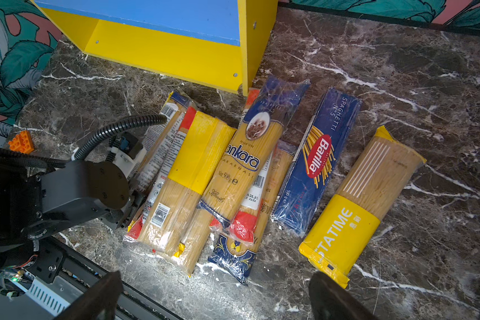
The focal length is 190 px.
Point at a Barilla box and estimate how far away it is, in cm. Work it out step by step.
Pixel: (322, 144)
Edge pixels: (286, 225), (345, 93)
Span in the image = √((345 - 286)² + (225 - 93)²) = 145 px
Actual span ≈ 26.3 cm
Depth = focal length · actual span / span in the image = 190 · 26.3 / 145 = 34.5 cm
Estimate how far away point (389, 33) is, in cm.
40.8
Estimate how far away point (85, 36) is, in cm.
54.3
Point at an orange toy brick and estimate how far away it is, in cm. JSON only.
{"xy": [20, 144], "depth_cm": 52.0}
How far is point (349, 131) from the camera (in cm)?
36.1
